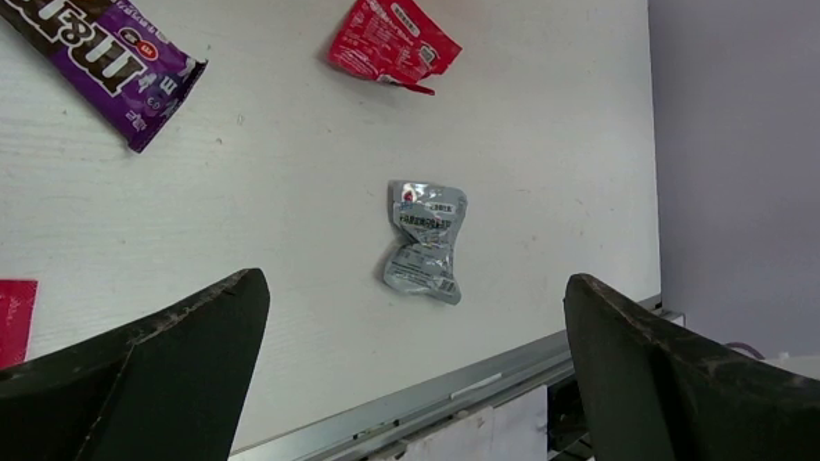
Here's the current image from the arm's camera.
Prompt: Robot, how far are your fingertips from the silver packet at x=425, y=241? Give it in inches.
Response: 10.8

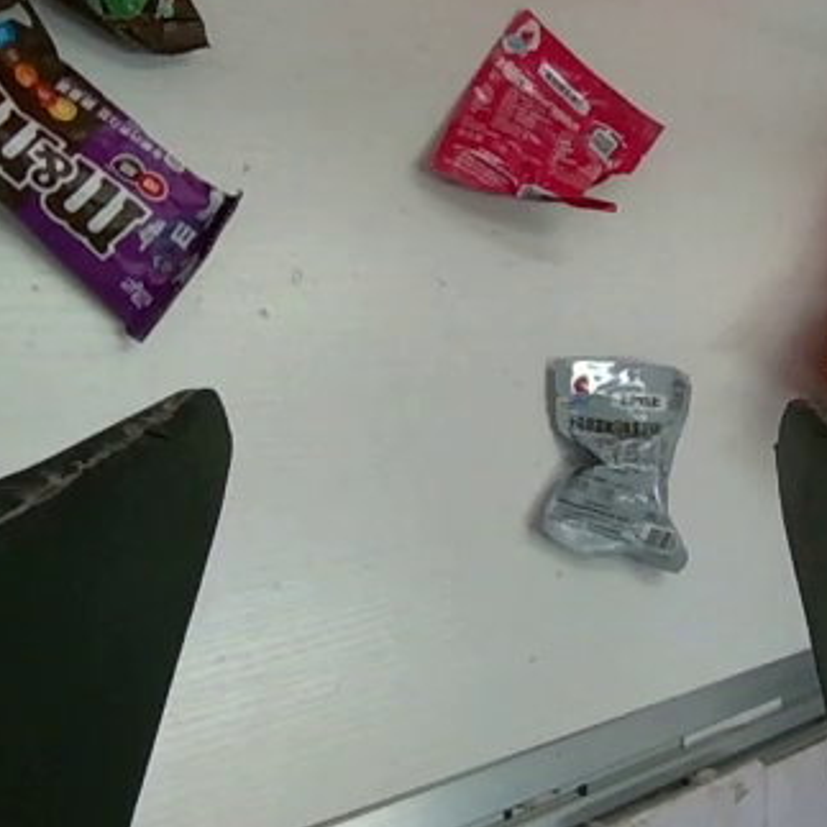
Prompt: Robot, how far are your fingertips from the silver packet at x=615, y=462? Give it in inches.
Response: 12.2

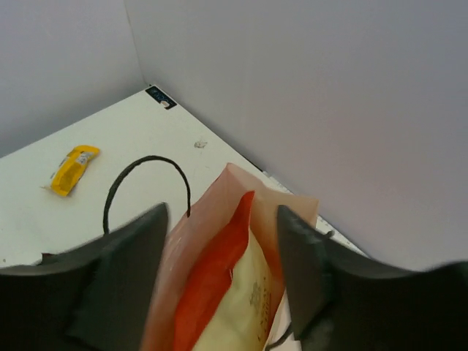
Prompt: Robot, how far are your fingertips from the chip bag at x=248, y=292? Give it in inches.
Response: 6.1

